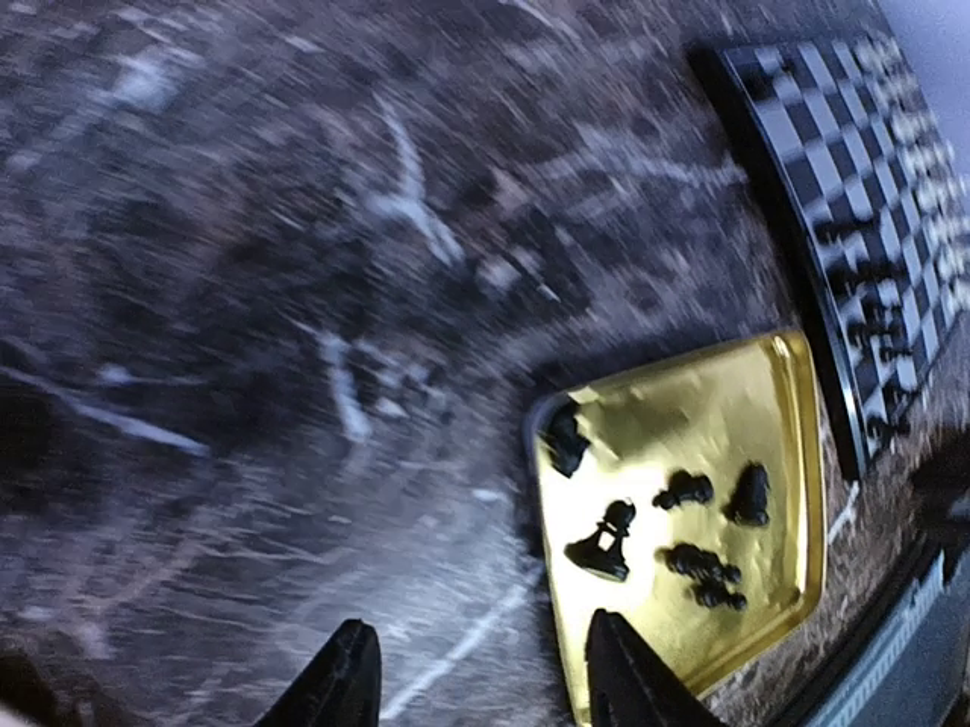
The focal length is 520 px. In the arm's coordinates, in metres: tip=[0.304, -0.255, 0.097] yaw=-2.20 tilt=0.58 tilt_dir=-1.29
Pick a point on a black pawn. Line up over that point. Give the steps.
Black pawn: at (749, 503)
Going straight down, the gripper lands at: (387, 525)
Offset right in the image: about 0.175 m
Offset up in the image: about -0.014 m, ignoring height (the point only appears above the landing spot because of the viewpoint)
Image right, in the arm's axes = (cos(yaw), sin(yaw)) = (cos(-2.20), sin(-2.20)) = (-0.589, -0.808)
Image up, in the arm's axes = (-sin(yaw), cos(yaw)) = (0.808, -0.589)
Move = offset right * image right + offset up * image up = 0.175 * (-0.589, -0.808) + (-0.014) * (0.808, -0.589) = (-0.114, -0.133) m
Target = tip + move = (0.304, -0.255) + (-0.114, -0.133) = (0.190, -0.388) m
Distance to move = sqrt((-0.114)^2 + (-0.133)^2) = 0.175 m
Lined up to begin with (within 0.02 m)? 0.175 >= 0.02, so no
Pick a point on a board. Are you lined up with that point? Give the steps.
Board: at (826, 117)
Going straight down, the gripper lands at: (387, 525)
Offset right in the image: about 0.277 m
Offset up in the image: about 0.215 m
Image right, in the arm's axes = (cos(yaw), sin(yaw)) = (cos(-2.20), sin(-2.20)) = (-0.589, -0.808)
Image up, in the arm's axes = (-sin(yaw), cos(yaw)) = (0.808, -0.589)
Move = offset right * image right + offset up * image up = 0.277 * (-0.589, -0.808) + 0.215 * (0.808, -0.589) = (0.011, -0.350) m
Target = tip + move = (0.304, -0.255) + (0.011, -0.350) = (0.315, -0.605) m
Distance to move = sqrt(0.011^2 + (-0.350)^2) = 0.350 m
Lined up (within 0.02 m)? 0.350 >= 0.02, so no
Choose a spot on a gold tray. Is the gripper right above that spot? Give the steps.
Gold tray: at (716, 409)
Going straight down, the gripper lands at: (387, 525)
Offset right in the image: about 0.156 m
Offset up in the image: about 0.034 m
Image right, in the arm's axes = (cos(yaw), sin(yaw)) = (cos(-2.20), sin(-2.20)) = (-0.589, -0.808)
Image up, in the arm's axes = (-sin(yaw), cos(yaw)) = (0.808, -0.589)
Move = offset right * image right + offset up * image up = 0.156 * (-0.589, -0.808) + 0.034 * (0.808, -0.589) = (-0.064, -0.146) m
Target = tip + move = (0.304, -0.255) + (-0.064, -0.146) = (0.240, -0.401) m
Distance to move = sqrt((-0.064)^2 + (-0.146)^2) = 0.159 m
Lined up (within 0.02 m)? 0.159 >= 0.02, so no
